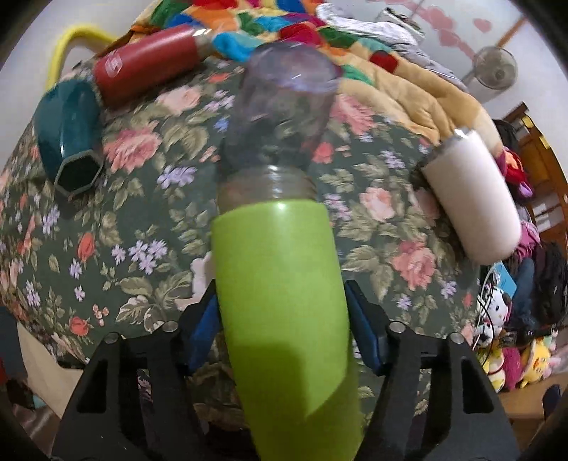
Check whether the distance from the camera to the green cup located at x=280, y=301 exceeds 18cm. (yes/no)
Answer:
No.
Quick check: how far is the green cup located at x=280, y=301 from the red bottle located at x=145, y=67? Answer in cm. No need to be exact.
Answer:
22cm.
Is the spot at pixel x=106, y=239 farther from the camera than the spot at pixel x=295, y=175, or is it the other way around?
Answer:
The spot at pixel x=106, y=239.
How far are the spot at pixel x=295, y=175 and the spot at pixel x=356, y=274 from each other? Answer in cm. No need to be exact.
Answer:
10cm.
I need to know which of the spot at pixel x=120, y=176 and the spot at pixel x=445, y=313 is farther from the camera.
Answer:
The spot at pixel x=445, y=313.
